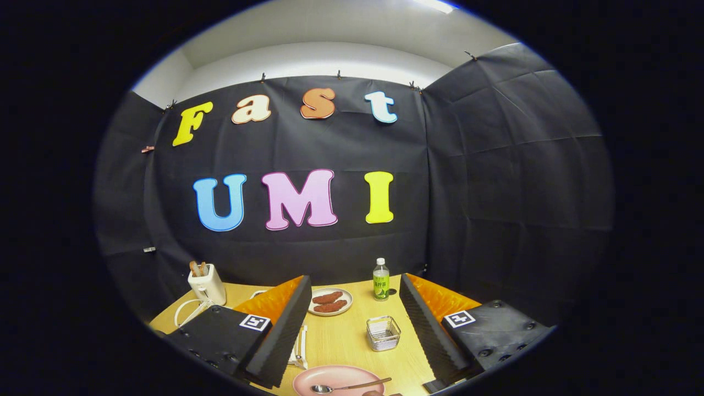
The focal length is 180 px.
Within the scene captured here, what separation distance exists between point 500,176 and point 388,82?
3.344ft

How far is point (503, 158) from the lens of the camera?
58.2 centimetres

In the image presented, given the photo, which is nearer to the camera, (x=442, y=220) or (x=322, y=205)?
(x=322, y=205)

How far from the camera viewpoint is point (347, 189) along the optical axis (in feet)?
2.94

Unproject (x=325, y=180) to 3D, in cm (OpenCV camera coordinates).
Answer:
(-15.5, -14.0, 86.5)

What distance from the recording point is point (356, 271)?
0.90m

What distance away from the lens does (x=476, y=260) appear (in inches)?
28.61

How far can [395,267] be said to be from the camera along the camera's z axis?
96.9cm

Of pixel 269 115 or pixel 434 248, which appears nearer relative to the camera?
pixel 269 115

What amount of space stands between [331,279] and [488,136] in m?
1.16

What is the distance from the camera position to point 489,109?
1.889ft

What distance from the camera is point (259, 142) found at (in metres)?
0.77

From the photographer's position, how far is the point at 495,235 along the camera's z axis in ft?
2.12

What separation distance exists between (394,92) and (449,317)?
4.405 ft

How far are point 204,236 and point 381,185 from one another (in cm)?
101.9

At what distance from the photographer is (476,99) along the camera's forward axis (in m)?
0.63

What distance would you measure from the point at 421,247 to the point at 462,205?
0.39m

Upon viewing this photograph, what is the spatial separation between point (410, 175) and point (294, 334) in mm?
1027

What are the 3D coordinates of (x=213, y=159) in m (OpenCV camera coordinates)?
(-0.756, -0.281, 0.696)

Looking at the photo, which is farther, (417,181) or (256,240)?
(417,181)

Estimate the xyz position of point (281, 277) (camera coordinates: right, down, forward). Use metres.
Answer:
(-0.382, 0.420, 0.794)
